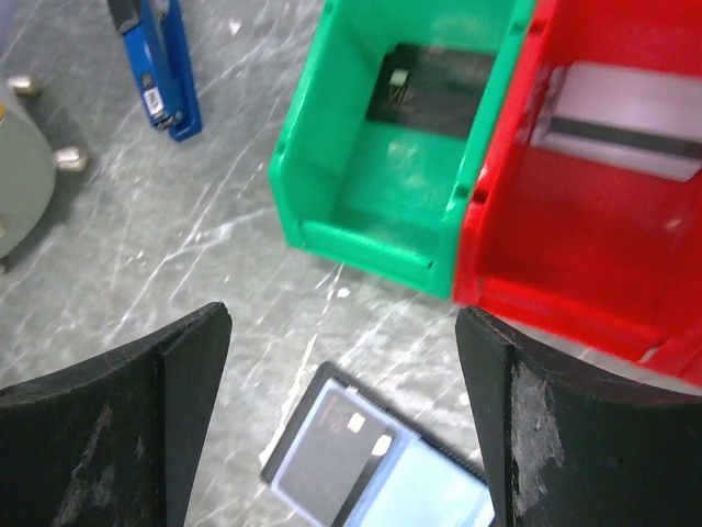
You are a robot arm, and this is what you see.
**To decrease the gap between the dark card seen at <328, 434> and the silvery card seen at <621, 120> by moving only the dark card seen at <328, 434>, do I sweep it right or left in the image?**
right

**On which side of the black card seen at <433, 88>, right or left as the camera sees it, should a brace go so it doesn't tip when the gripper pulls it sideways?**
left

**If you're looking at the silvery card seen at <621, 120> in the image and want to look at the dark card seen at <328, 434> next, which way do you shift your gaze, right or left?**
left

